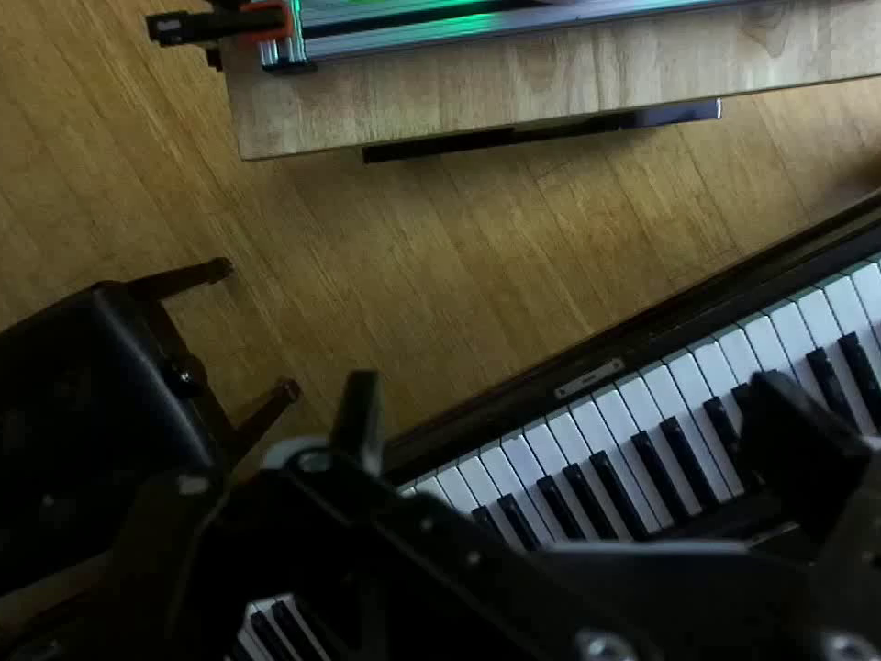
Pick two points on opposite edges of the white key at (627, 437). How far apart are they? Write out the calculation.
True size: about 14.7 cm
Opposite edges: (602, 387), (670, 524)
Size in the image = sqrt((670 - 602)^2 + (524 - 387)^2) = 153 px
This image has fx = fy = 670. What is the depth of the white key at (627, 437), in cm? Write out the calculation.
Distance from the camera = focal length * true size / size in the image = 670 * 14.7 / 153 = 64.4 cm
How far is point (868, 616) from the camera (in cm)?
7.4
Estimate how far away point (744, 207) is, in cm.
126.7
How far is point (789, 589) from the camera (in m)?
0.09
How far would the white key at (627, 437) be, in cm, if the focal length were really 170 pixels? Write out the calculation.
Distance from the camera = focal length * true size / size in the image = 170 * 14.7 / 153 = 16.3 cm
